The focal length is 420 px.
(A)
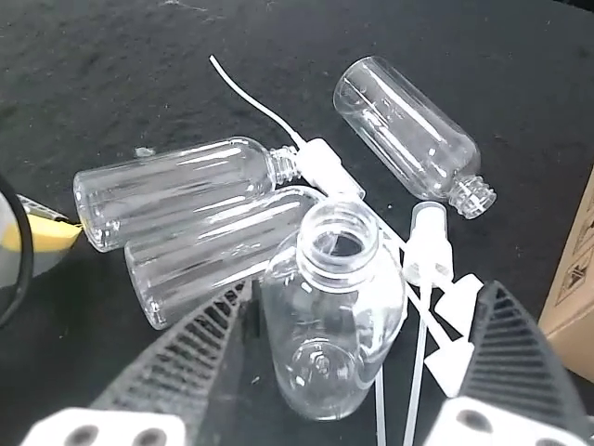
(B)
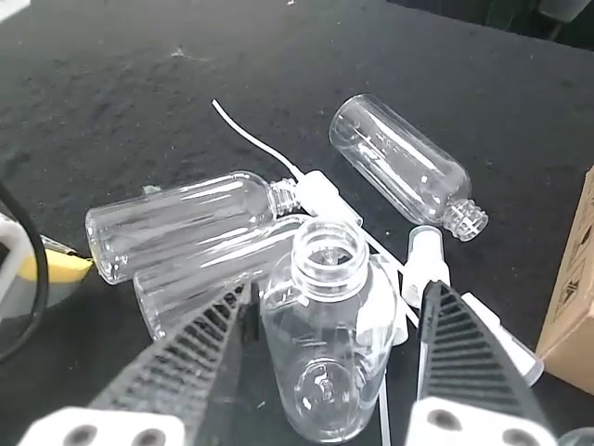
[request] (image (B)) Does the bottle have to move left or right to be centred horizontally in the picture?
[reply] left
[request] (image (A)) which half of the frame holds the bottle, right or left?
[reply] right
